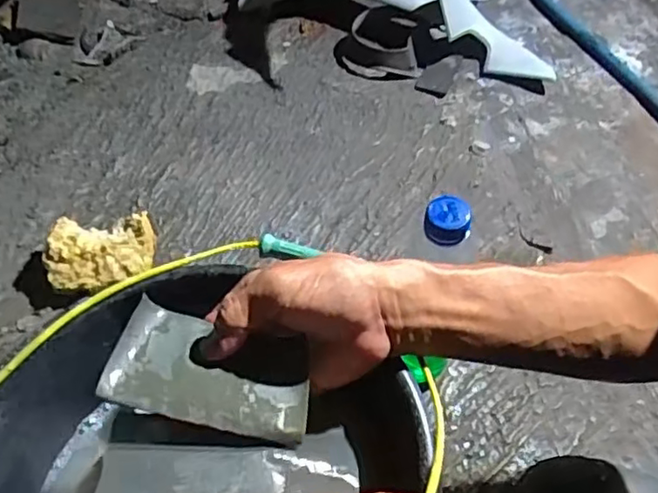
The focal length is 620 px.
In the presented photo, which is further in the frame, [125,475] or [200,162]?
[200,162]

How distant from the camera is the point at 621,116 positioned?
32.88 inches

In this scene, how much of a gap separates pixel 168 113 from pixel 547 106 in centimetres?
52.1

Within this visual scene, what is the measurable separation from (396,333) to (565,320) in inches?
4.46

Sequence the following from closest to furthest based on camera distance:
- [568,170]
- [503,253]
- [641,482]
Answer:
[641,482] → [503,253] → [568,170]

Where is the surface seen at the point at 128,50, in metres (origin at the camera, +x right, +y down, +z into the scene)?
(-0.316, -0.310, 0.979)

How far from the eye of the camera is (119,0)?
1106mm

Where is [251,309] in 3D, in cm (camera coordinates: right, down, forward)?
(-4.4, 3.6, 35.0)

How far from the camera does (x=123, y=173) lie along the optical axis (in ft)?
2.556

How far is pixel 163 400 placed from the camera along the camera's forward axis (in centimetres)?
33.8

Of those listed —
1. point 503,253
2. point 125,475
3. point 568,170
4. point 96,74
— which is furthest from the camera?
point 96,74

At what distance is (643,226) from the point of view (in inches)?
28.15

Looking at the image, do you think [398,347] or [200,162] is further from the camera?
[200,162]

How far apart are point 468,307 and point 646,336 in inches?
4.79

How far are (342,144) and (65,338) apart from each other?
48.0cm

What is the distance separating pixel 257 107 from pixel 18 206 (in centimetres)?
32.6

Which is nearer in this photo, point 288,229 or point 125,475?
point 125,475

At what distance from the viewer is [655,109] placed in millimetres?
858

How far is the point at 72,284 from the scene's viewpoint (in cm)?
64.2

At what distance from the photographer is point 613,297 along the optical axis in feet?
1.308

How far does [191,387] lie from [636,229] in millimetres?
577

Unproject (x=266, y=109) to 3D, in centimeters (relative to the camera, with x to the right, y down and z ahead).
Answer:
(-8.6, -18.9, 85.1)

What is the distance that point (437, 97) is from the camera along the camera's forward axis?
2.806ft
